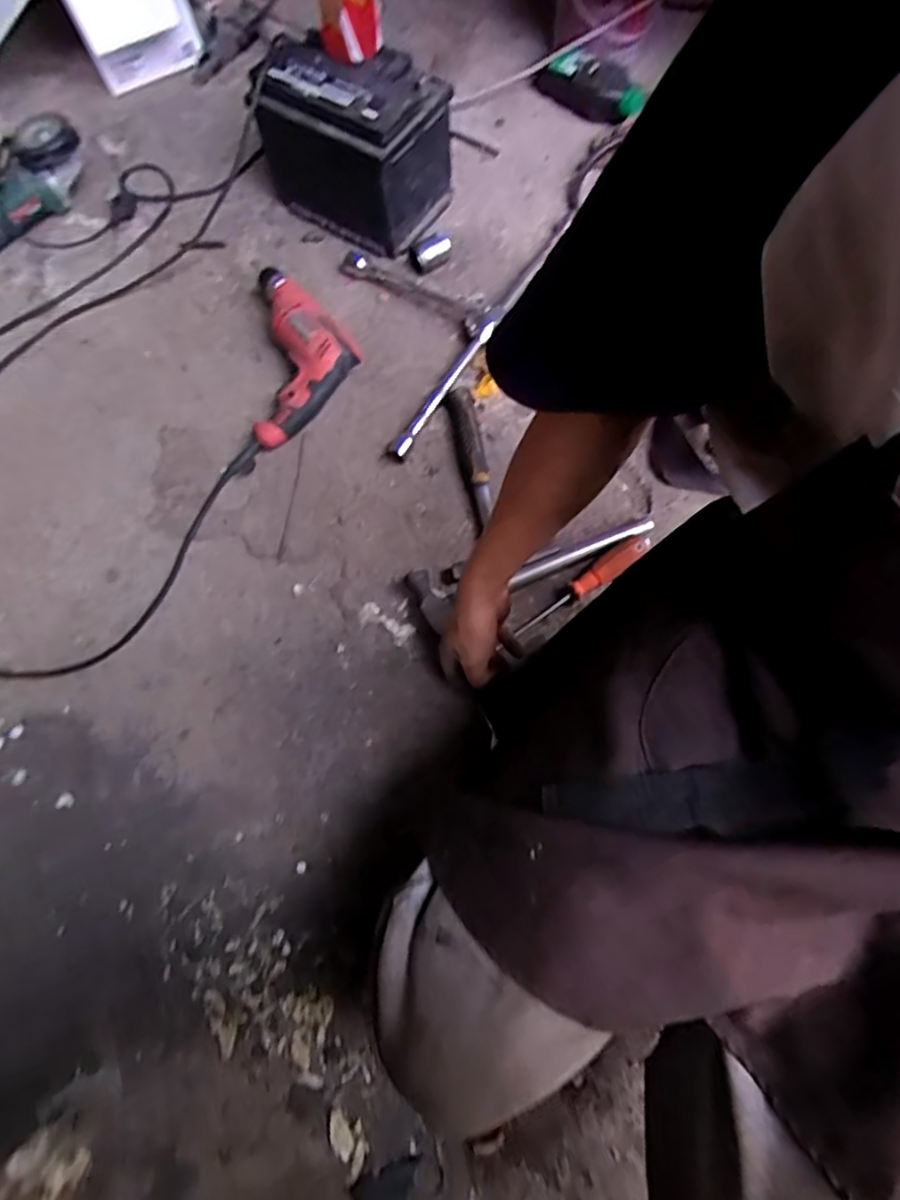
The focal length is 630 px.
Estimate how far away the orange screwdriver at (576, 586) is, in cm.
78.5
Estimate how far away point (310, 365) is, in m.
0.84
